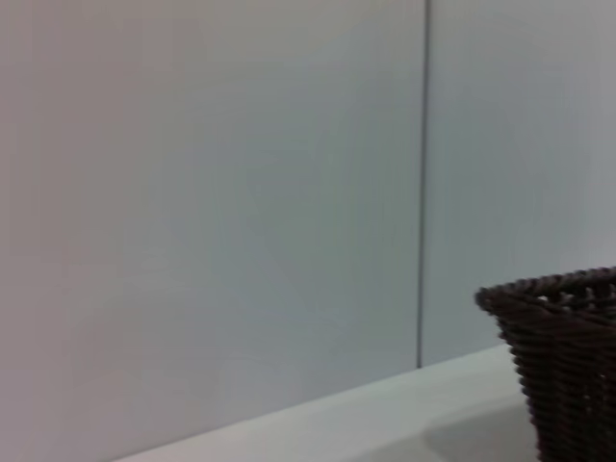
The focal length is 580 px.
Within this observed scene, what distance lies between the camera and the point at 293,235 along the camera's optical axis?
1.495ft

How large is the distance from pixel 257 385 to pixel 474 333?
0.234 metres

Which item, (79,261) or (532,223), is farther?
(532,223)

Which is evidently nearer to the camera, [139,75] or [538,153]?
[139,75]

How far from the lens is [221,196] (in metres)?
0.421

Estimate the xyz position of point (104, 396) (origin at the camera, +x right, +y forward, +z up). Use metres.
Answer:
(-0.135, 0.404, -0.111)

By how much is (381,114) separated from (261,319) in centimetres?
18.9

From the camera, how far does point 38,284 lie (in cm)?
36.9

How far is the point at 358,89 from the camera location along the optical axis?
1.488 feet

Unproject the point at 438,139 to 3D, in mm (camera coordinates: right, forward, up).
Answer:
(117, 502, 81)

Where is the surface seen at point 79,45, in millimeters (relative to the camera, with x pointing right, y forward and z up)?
(-132, 352, 112)

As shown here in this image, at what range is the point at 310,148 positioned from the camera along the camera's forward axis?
17.61 inches

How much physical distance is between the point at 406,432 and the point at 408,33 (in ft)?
1.009

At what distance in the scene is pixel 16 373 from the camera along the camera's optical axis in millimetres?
371

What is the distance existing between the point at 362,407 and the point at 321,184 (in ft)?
0.612

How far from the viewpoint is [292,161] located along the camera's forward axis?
1.451ft

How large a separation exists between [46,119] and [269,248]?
178mm

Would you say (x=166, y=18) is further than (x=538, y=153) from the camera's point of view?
No

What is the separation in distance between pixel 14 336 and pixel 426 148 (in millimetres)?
342

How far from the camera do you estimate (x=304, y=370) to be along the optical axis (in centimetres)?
48.4

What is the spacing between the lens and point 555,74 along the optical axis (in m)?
0.542
